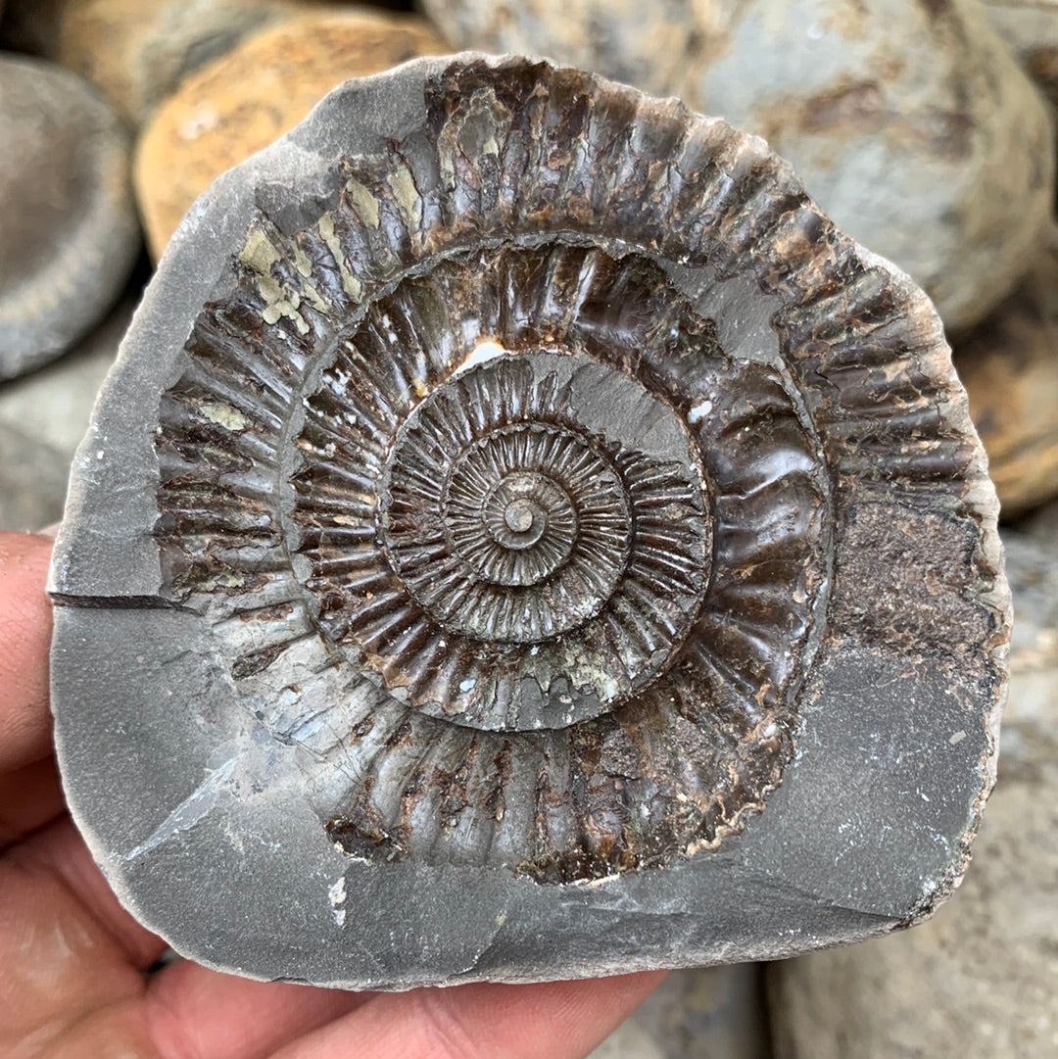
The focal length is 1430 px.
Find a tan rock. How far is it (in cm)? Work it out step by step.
Location: (260, 102)
Opposite edges: (137, 184), (414, 17)
Span in the image = √((414 − 137)² + (184 − 17)²) = 323 px
Actual span ≈ 4.0 cm
Depth = focal length × actual span ÷ span in the image = 1430 × 4.0 ÷ 323 = 17.7 cm
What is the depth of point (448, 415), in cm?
12.6
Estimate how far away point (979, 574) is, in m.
0.128
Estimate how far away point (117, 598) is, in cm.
12.8
